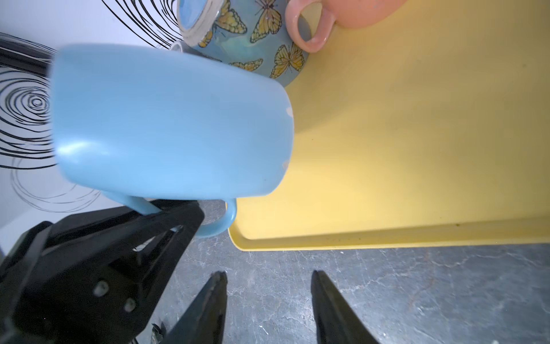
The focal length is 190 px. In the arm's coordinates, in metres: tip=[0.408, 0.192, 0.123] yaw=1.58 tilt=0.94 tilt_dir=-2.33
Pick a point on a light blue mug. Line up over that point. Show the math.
Light blue mug: at (166, 118)
Where the gripper would land: (344, 246)
Gap right in the picture ≈ -0.022 m
Gap up in the picture ≈ 0.072 m
Picture right, in the arm's axes = (cos(yaw), sin(yaw)) = (cos(1.58), sin(1.58)) = (-0.009, 1.000)
Picture up, in the arm's axes = (-sin(yaw), cos(yaw)) = (-1.000, -0.009)
Move = gap right · picture right + gap up · picture up = -0.022 · (-0.009, 1.000) + 0.072 · (-1.000, -0.009) = (-0.072, -0.023) m
Goal = tip + move = (0.408, 0.192) + (-0.072, -0.023) = (0.336, 0.169) m
Distance to move = √((-0.072)² + (-0.023)²) = 0.076 m
Lined up before the move (within 0.02 m)? 0.076 ≥ 0.02, so no
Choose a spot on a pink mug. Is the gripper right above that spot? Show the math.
Pink mug: at (363, 12)
Where the gripper would land: (344, 246)
Gap right in the picture ≈ 0.030 m
Gap up in the picture ≈ 0.181 m
Picture right, in the arm's axes = (cos(yaw), sin(yaw)) = (cos(1.58), sin(1.58)) = (-0.009, 1.000)
Picture up, in the arm's axes = (-sin(yaw), cos(yaw)) = (-1.000, -0.009)
Move = gap right · picture right + gap up · picture up = 0.030 · (-0.009, 1.000) + 0.181 · (-1.000, -0.009) = (-0.181, 0.028) m
Goal = tip + move = (0.408, 0.192) + (-0.181, 0.028) = (0.227, 0.220) m
Distance to move = √((-0.181)² + 0.028²) = 0.183 m
Lined up (within 0.02 m)? 0.183 ≥ 0.02, so no
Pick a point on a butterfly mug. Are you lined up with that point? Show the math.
Butterfly mug: at (253, 44)
Where the gripper would land: (344, 246)
Gap right in the picture ≈ -0.048 m
Gap up in the picture ≈ 0.167 m
Picture right, in the arm's axes = (cos(yaw), sin(yaw)) = (cos(1.58), sin(1.58)) = (-0.009, 1.000)
Picture up, in the arm's axes = (-sin(yaw), cos(yaw)) = (-1.000, -0.009)
Move = gap right · picture right + gap up · picture up = -0.048 · (-0.009, 1.000) + 0.167 · (-1.000, -0.009) = (-0.167, -0.050) m
Goal = tip + move = (0.408, 0.192) + (-0.167, -0.050) = (0.241, 0.142) m
Distance to move = √((-0.167)² + (-0.050)²) = 0.174 m
Lined up (within 0.02 m)? 0.174 ≥ 0.02, so no
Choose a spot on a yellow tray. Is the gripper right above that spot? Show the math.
Yellow tray: at (417, 148)
Where the gripper would land: (344, 246)
Gap right in the picture ≈ 0.054 m
Gap up in the picture ≈ 0.073 m
Picture right, in the arm's axes = (cos(yaw), sin(yaw)) = (cos(1.58), sin(1.58)) = (-0.009, 1.000)
Picture up, in the arm's axes = (-sin(yaw), cos(yaw)) = (-1.000, -0.009)
Move = gap right · picture right + gap up · picture up = 0.054 · (-0.009, 1.000) + 0.073 · (-1.000, -0.009) = (-0.073, 0.053) m
Goal = tip + move = (0.408, 0.192) + (-0.073, 0.053) = (0.335, 0.245) m
Distance to move = √((-0.073)² + 0.053²) = 0.090 m
Lined up (within 0.02 m)? 0.090 ≥ 0.02, so no
